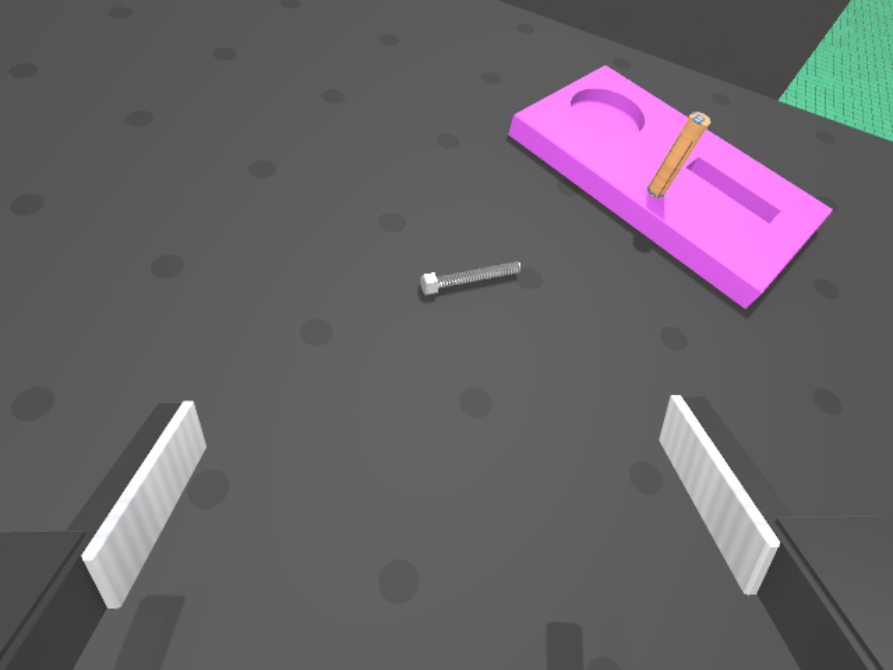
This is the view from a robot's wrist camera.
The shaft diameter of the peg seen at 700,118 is 0.7 cm.
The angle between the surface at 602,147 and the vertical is 90 degrees.
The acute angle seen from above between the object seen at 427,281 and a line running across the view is 19 degrees.
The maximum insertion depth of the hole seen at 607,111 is 0.5 cm.
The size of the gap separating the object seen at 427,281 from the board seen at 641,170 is 5.2 cm.
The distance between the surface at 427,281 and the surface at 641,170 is 10.0 cm.
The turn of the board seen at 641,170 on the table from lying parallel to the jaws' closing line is 46 degrees.
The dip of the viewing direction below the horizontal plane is 57 degrees.
